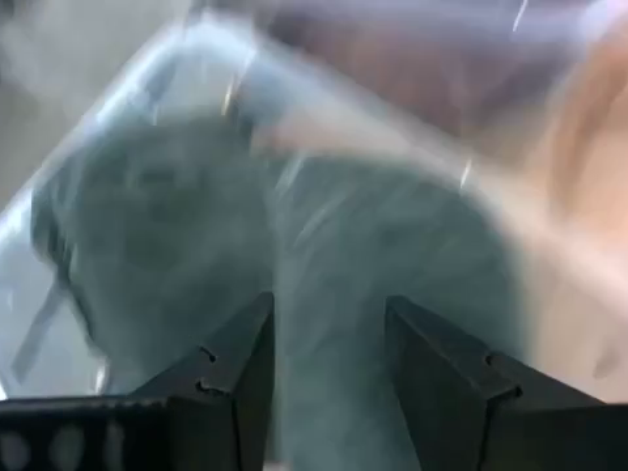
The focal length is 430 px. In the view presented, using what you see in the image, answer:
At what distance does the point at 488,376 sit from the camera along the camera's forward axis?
0.219ft

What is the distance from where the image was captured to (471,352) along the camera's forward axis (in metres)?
0.075

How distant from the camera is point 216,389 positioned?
5.9 centimetres

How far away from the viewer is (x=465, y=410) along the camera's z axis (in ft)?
0.223

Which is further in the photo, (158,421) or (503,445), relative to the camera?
(503,445)

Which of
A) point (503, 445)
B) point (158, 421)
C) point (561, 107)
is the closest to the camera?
point (158, 421)

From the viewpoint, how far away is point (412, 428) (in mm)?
88

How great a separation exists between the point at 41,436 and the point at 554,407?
0.058 m

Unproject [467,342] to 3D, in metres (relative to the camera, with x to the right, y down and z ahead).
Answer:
(0.028, 0.020, 0.079)

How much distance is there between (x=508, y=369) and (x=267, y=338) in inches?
1.73

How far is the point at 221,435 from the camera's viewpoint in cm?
5.3

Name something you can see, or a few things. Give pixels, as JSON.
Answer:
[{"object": "grey-green dark hat", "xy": [319, 262]}]

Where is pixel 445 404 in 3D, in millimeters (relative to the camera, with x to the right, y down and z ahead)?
(23, 30, 74)

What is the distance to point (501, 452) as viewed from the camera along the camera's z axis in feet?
0.193

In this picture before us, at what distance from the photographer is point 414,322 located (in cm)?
8.9
